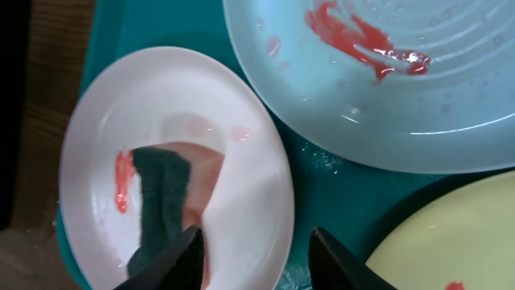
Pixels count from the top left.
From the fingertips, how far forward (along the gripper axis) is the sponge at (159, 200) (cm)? 5.1
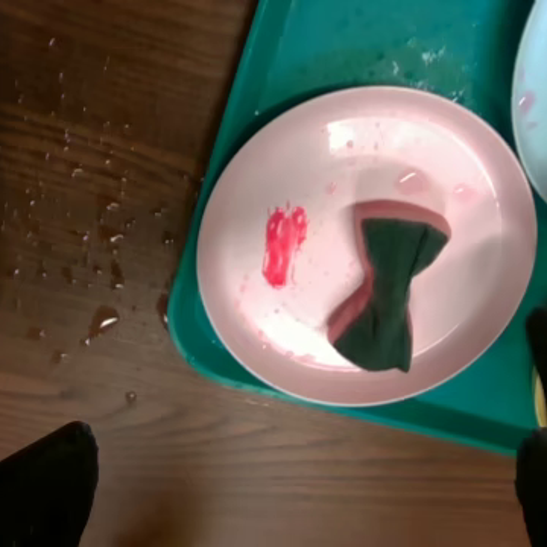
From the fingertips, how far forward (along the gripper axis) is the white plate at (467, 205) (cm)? 19.8
